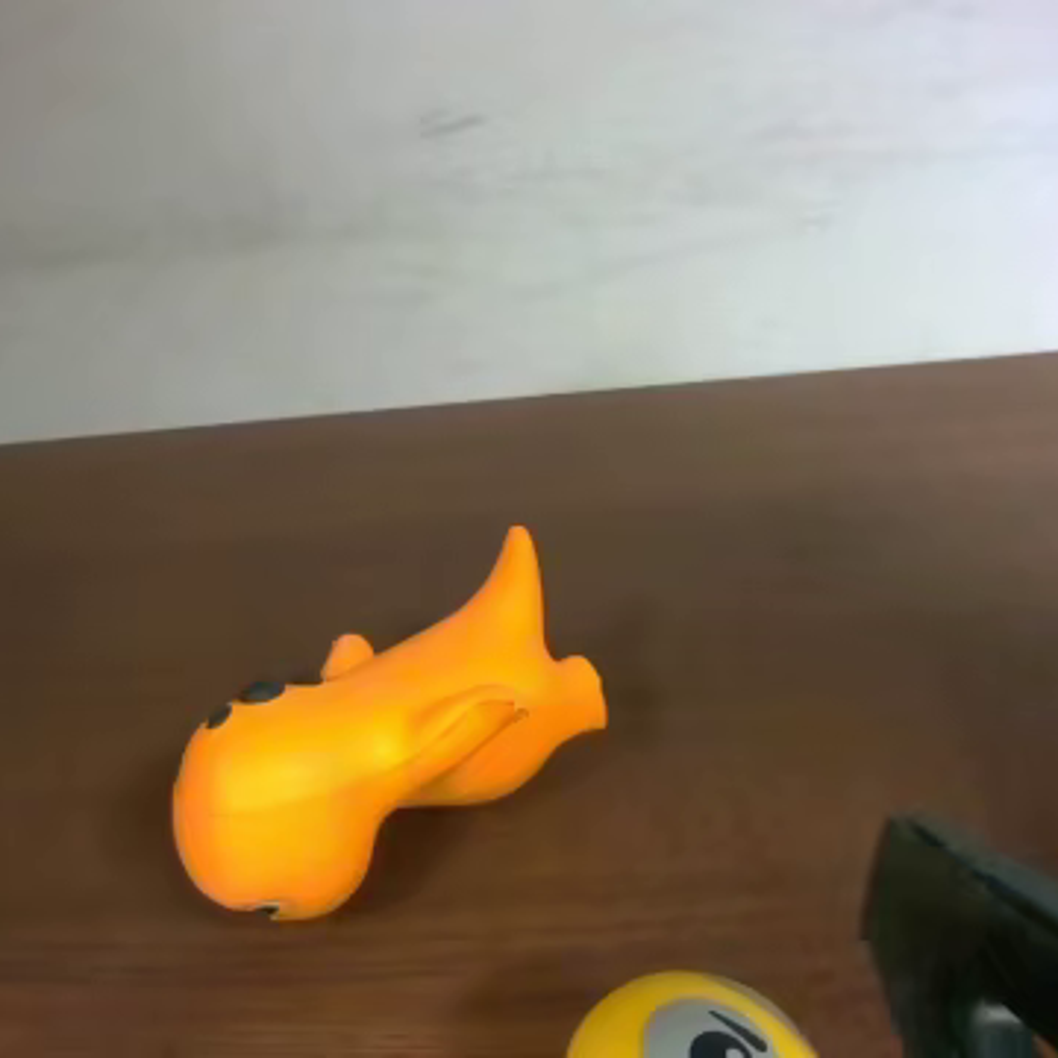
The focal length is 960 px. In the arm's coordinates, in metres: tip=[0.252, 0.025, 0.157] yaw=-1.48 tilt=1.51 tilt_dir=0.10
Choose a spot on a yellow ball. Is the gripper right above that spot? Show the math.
Yellow ball: pixel (677, 1015)
Going straight down, the gripper lands: below the image
Gap right in the image ≈ 0.040 m
Gap up in the image ≈ 0.054 m
Image right, in the arm's axes = (cos(yaw), sin(yaw)) = (cos(-1.48), sin(-1.48)) = (0.091, -0.996)
Image up, in the arm's axes = (-sin(yaw), cos(yaw)) = (0.996, 0.091)
Move = gap right × image right + gap up × image up = 0.040 × (0.091, -0.996) + 0.054 × (0.996, 0.091) = (0.057, -0.035) m
Target = tip + move = (0.252, 0.025) + (0.057, -0.035) = (0.309, -0.010) m
Distance to move = √(0.057² + (-0.035)²) = 0.067 m
Lined up (within 0.02 m)? 0.067 ≥ 0.02, so no
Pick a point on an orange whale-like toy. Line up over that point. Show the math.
Orange whale-like toy: pixel (430, 721)
Going straight down, the gripper lands: below the image
Gap right in the image ≈ -0.011 m
Gap up in the image ≈ 0.152 m
Image right, in the arm's axes = (cos(yaw), sin(yaw)) = (cos(-1.48), sin(-1.48)) = (0.091, -0.996)
Image up, in the arm's axes = (-sin(yaw), cos(yaw)) = (0.996, 0.091)
Move = gap right × image right + gap up × image up = -0.011 × (0.091, -0.996) + 0.152 × (0.996, 0.091) = (0.150, 0.025) m
Target = tip + move = (0.252, 0.025) + (0.150, 0.025) = (0.402, 0.050) m
Distance to move = √(0.150² + 0.025²) = 0.152 m
Lined up before the move (within 0.02 m)? 0.152 ≥ 0.02, so no
